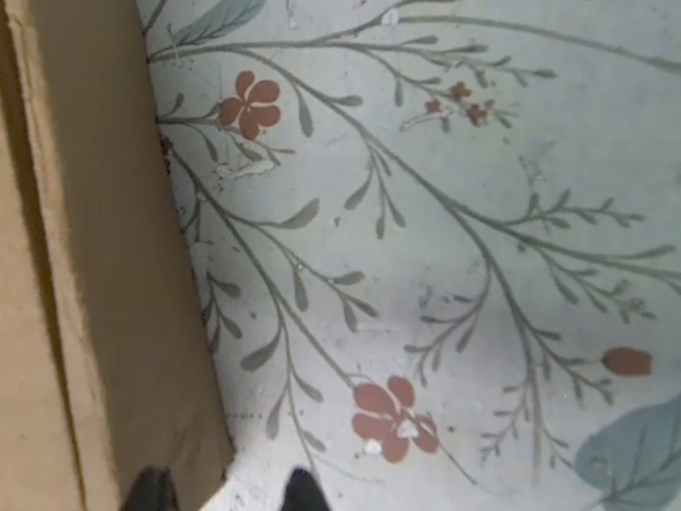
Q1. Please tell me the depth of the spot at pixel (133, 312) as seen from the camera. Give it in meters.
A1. 0.13 meters

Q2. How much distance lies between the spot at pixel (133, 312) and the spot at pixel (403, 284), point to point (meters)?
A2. 0.06 meters

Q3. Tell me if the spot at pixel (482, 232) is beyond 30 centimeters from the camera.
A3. No

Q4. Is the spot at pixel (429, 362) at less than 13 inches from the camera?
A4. Yes

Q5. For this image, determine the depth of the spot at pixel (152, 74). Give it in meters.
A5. 0.16 meters

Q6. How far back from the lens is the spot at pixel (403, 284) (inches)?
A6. 6 inches

